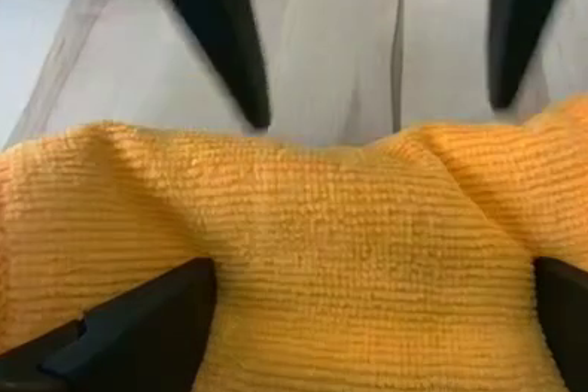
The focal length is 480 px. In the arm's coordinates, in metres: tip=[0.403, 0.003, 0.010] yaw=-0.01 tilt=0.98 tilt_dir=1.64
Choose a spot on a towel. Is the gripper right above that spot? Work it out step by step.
Towel: pixel (378, 359)
Spot straight below the gripper: (376, 279)
Error right in the image ≈ 0.000 m
Error up in the image ≈ -0.020 m
Image right, in the arm's axes = (cos(yaw), sin(yaw)) = (cos(-0.01), sin(-0.01)) = (1.000, -0.010)
Image up, in the arm's axes = (-sin(yaw), cos(yaw)) = (0.010, 1.000)
Move = error right · image right + error up · image up = 0.000 · (1.000, -0.010) + (-0.020) · (0.010, 1.000) = (0.000, -0.020) m
New position = tip + move = (0.403, 0.003) + (0.000, -0.020) = (0.403, -0.017) m
Distance to move = √(0.000² + (-0.020)²) = 0.02000 m
Lined up (within 0.02 m)? 0.02000 ≥ 0.02, so no
